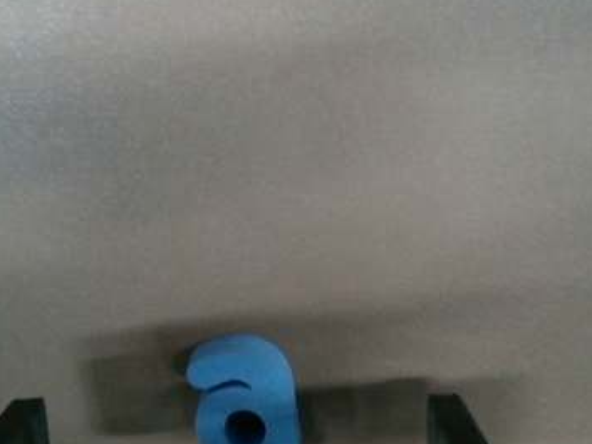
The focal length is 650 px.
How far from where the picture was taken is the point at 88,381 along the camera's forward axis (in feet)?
0.53

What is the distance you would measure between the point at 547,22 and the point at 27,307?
134 millimetres

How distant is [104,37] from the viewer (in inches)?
5.31

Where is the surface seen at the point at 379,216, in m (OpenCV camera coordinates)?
(0.018, -0.001, 0.144)

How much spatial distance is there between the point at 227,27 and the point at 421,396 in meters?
0.10

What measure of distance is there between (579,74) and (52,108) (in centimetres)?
11.2

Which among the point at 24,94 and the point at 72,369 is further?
the point at 72,369

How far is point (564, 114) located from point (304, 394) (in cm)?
8.7

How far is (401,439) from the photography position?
0.16 meters

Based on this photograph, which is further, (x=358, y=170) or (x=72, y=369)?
(x=72, y=369)

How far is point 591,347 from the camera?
15.1 cm

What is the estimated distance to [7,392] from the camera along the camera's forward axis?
0.17 m

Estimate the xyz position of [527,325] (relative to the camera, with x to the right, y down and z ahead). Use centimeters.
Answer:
(5.3, 2.3, 15.1)

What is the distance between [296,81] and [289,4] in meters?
0.02

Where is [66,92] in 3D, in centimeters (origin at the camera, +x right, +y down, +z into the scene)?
(-5.0, -2.8, 13.9)

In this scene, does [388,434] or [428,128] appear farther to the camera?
[388,434]

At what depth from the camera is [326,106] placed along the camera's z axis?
0.14 meters

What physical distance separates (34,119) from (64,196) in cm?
1.9

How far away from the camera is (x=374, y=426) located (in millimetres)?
162

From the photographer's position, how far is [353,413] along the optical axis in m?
0.16

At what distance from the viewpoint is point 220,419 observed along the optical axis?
15.3 centimetres
